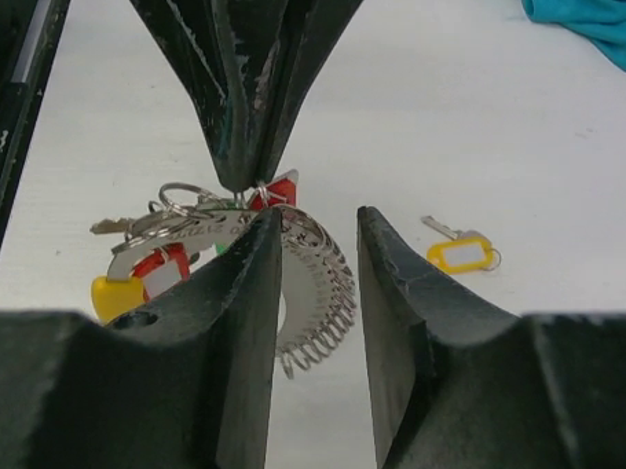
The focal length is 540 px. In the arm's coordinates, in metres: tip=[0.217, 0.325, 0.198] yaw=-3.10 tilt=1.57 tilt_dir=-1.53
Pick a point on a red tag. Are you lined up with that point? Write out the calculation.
Red tag: pixel (282, 187)
Spot straight below the gripper: (320, 216)
Offset right in the image ≈ -0.009 m
Offset up in the image ≈ 0.022 m
Image right, in the arm's axes = (cos(yaw), sin(yaw)) = (cos(-3.10), sin(-3.10)) = (-0.999, -0.042)
Image up, in the arm's axes = (-sin(yaw), cos(yaw)) = (0.042, -0.999)
Move = offset right × image right + offset up × image up = -0.009 × (-0.999, -0.042) + 0.022 × (0.042, -0.999) = (0.010, -0.022) m
Goal = tip + move = (0.217, 0.325) + (0.010, -0.022) = (0.227, 0.303) m
Length of the move = √(0.010² + (-0.022)²) = 0.024 m
Lined up (within 0.02 m)? 0.024 ≥ 0.02, so no
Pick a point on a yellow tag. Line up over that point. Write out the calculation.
Yellow tag: pixel (472, 253)
Spot straight below the gripper: (320, 216)
Offset right in the image ≈ 0.142 m
Offset up in the image ≈ 0.099 m (measured parallel to the ground, though from here the point appears below the landing spot)
Image right, in the arm's axes = (cos(yaw), sin(yaw)) = (cos(-3.10), sin(-3.10)) = (-0.999, -0.042)
Image up, in the arm's axes = (-sin(yaw), cos(yaw)) = (0.042, -0.999)
Move = offset right × image right + offset up × image up = 0.142 × (-0.999, -0.042) + 0.099 × (0.042, -0.999) = (-0.138, -0.105) m
Goal = tip + move = (0.217, 0.325) + (-0.138, -0.105) = (0.079, 0.220) m
Length of the move = √((-0.138)² + (-0.105)²) = 0.173 m
Lined up before the move (within 0.02 m)? 0.173 ≥ 0.02, so no
